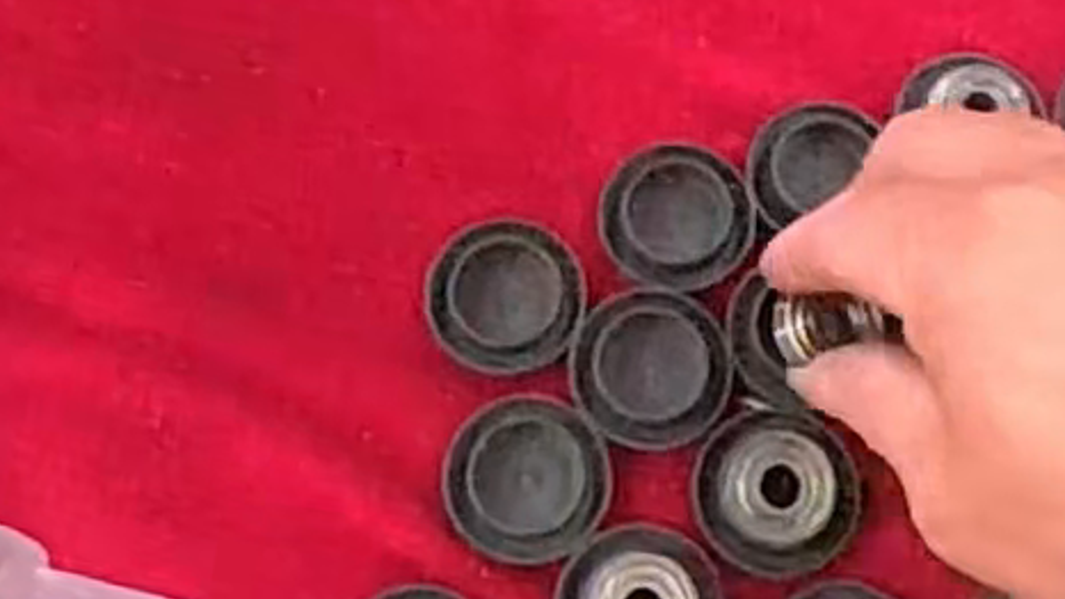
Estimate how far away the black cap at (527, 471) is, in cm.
30.1
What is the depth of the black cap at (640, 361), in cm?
30.6
